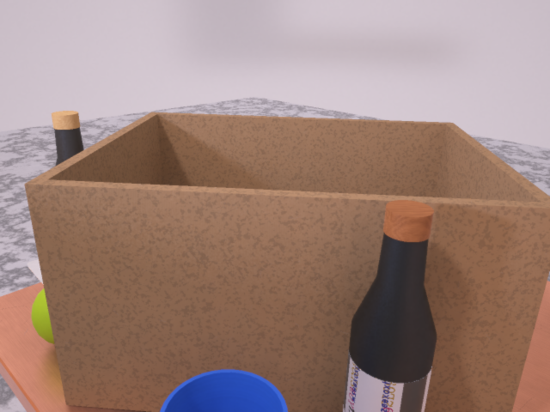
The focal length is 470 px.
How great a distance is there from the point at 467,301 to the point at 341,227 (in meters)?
0.117

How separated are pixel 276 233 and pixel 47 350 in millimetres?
326

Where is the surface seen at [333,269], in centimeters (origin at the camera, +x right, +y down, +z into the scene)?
(4.5, 5.0, 36.7)

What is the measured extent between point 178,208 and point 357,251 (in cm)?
14.0

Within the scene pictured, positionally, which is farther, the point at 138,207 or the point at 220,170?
the point at 220,170

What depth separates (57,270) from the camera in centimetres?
38.8

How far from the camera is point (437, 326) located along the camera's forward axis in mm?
378

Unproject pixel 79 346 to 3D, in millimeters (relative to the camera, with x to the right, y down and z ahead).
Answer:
(-172, 124, 415)

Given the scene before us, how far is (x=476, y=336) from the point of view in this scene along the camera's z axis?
37.8cm

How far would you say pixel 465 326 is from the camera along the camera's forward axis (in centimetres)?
37.6

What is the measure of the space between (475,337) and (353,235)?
0.134 m

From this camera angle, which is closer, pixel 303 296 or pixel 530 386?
pixel 303 296

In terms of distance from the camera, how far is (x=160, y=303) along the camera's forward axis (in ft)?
1.284

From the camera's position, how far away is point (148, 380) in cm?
42.3

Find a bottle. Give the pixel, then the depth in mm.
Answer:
(394, 320), 311 mm

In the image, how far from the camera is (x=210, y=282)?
38.0 centimetres

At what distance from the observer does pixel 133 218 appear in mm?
364

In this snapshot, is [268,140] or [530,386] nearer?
[530,386]
